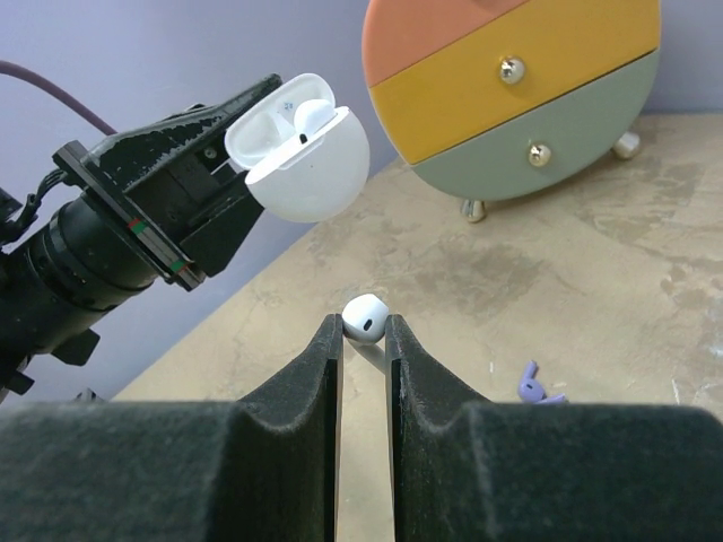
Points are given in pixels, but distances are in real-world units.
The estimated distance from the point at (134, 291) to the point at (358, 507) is 20 cm.
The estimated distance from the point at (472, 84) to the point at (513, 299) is 18 cm.
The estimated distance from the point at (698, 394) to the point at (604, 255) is 13 cm.
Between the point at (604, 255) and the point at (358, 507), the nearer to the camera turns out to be the point at (358, 507).
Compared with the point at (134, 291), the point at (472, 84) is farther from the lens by 13 cm.
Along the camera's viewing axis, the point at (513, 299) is 36 cm out.
